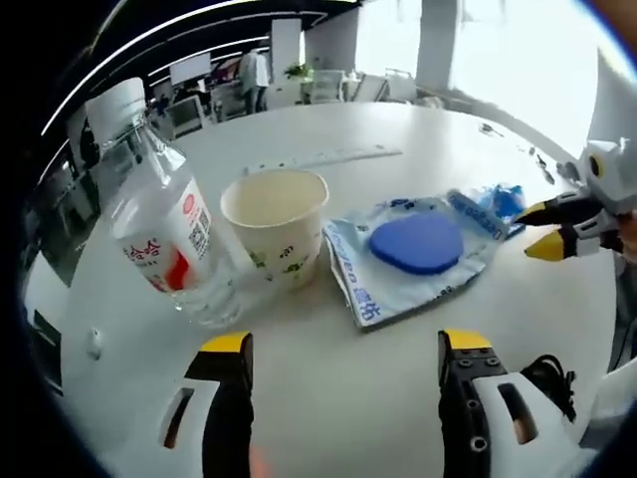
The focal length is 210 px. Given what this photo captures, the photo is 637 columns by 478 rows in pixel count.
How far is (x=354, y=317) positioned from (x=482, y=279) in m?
0.143

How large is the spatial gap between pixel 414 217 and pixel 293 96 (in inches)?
119.96

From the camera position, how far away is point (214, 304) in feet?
0.410

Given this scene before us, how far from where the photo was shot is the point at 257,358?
0.132 metres

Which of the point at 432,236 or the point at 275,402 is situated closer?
the point at 275,402

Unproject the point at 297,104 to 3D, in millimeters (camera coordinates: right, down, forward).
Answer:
(-593, -1995, 2461)

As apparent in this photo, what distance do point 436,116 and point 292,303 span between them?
1001 millimetres

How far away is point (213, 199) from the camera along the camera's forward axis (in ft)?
0.877

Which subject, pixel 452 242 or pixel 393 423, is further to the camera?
pixel 452 242

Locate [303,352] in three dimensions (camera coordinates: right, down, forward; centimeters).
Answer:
(-2.6, 7.8, 13.8)

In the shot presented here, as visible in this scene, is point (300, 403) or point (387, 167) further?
point (387, 167)

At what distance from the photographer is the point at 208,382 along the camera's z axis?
5.8 cm

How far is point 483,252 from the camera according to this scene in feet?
0.620

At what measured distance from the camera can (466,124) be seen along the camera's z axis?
746 millimetres

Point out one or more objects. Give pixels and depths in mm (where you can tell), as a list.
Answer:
- blue lid (413, 249): 191 mm
- white table (398, 149): 392 mm
- paper cup (276, 224)
- water bottle (159, 214)

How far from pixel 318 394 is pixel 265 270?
98mm

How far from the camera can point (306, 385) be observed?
12.1 centimetres

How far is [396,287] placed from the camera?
17.1 centimetres
